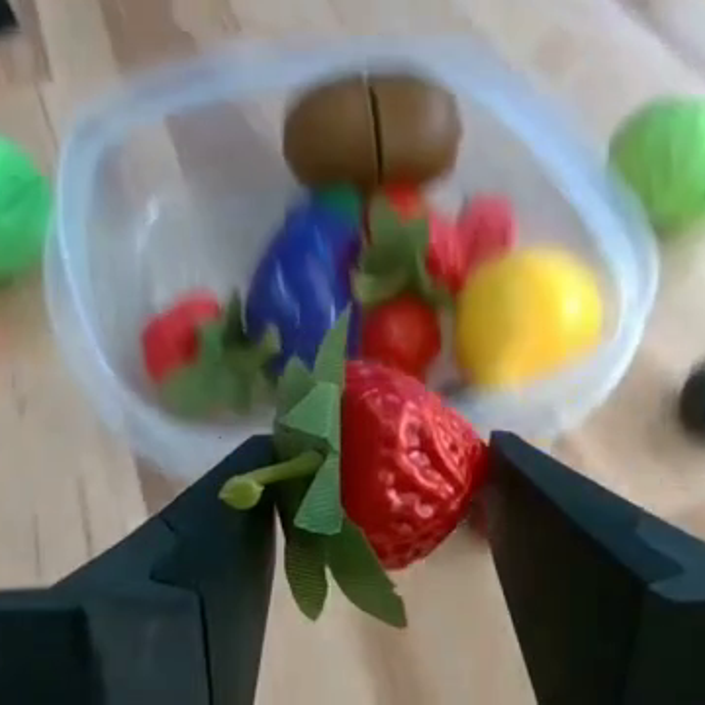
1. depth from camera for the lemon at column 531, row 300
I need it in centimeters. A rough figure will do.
The depth is 18 centimeters.
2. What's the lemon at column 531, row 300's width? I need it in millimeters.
41 millimeters wide.
